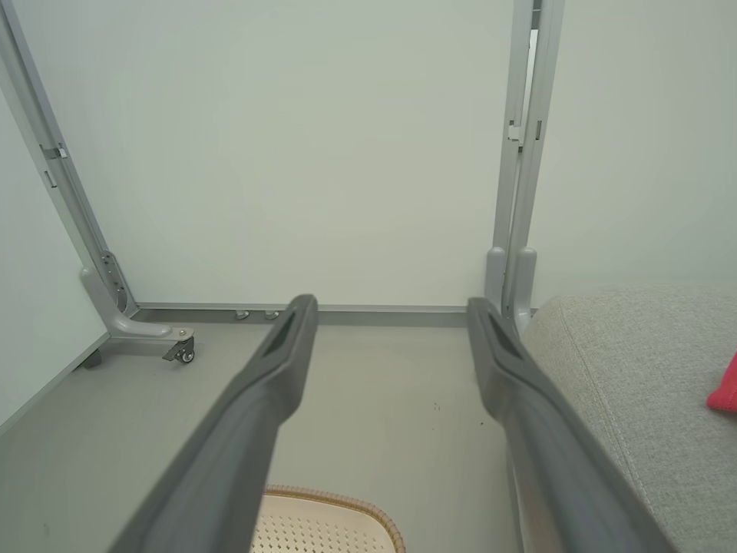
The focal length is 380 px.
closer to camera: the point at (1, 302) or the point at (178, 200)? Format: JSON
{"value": "point at (1, 302)"}
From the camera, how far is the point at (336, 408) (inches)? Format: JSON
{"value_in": 30}
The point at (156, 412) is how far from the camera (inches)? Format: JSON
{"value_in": 31}
